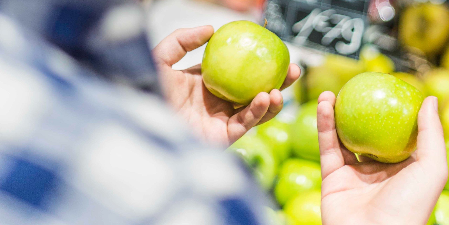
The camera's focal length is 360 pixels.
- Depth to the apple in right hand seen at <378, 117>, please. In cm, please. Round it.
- Close to 29 cm.
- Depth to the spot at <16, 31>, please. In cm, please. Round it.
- Close to 15 cm.
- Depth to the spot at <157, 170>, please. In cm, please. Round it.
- Close to 16 cm.
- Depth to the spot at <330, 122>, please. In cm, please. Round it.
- Close to 31 cm.
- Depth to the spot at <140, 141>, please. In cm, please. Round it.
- Close to 16 cm.
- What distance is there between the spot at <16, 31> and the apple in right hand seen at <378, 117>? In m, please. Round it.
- 0.25 m
